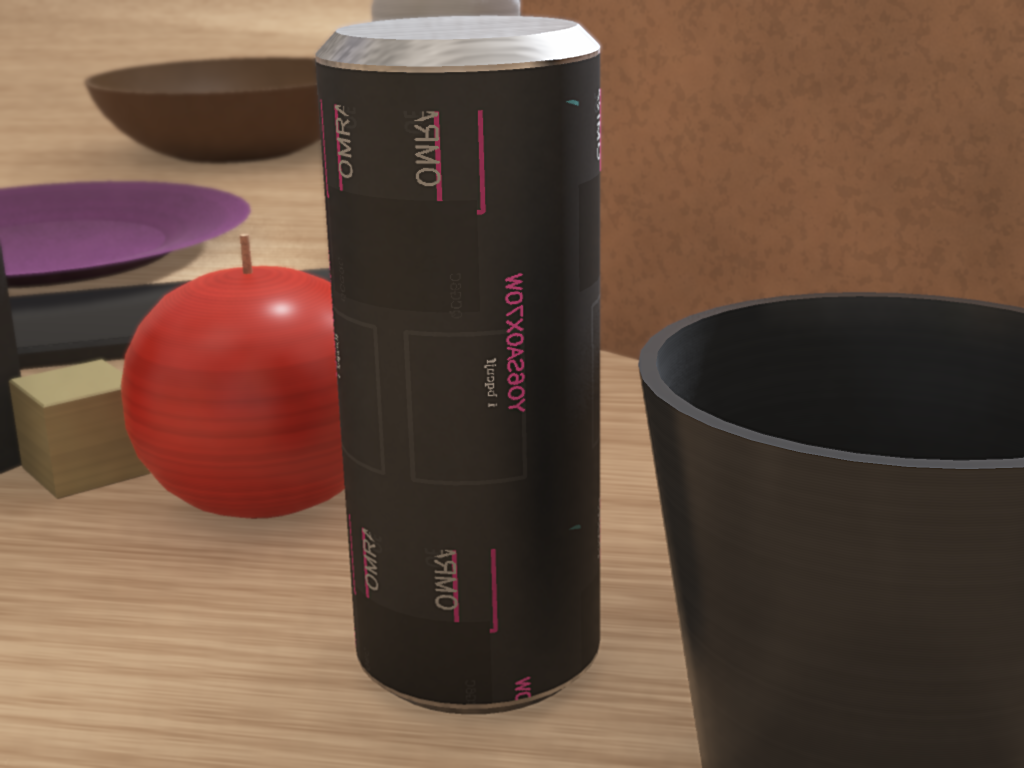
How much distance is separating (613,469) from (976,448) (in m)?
0.146

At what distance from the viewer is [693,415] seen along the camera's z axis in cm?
20.9

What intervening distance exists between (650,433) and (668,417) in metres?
0.015

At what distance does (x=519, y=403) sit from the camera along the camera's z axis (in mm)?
255

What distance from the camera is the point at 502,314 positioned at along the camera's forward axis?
24.8cm

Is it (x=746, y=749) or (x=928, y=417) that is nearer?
(x=746, y=749)

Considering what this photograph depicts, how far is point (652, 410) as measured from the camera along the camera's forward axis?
22.3 cm

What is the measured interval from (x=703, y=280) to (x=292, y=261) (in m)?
0.237

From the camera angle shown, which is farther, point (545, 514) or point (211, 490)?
point (211, 490)

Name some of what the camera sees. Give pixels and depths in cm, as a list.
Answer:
- can (467, 350): 25.0 cm
- bowl (214, 114): 80.3 cm

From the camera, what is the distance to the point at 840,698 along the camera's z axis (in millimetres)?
212

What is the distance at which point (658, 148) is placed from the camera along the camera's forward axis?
45.6 cm

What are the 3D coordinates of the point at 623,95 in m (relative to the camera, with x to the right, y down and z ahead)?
(0.037, -0.096, 0.461)

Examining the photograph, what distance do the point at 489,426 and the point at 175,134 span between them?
61.6cm

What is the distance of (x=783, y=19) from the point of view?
41.1 centimetres

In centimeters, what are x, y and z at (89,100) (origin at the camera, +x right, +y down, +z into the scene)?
(-34.8, -23.4, 113.7)

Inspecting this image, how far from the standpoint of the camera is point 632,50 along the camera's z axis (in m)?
0.453

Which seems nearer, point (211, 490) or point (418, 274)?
point (418, 274)
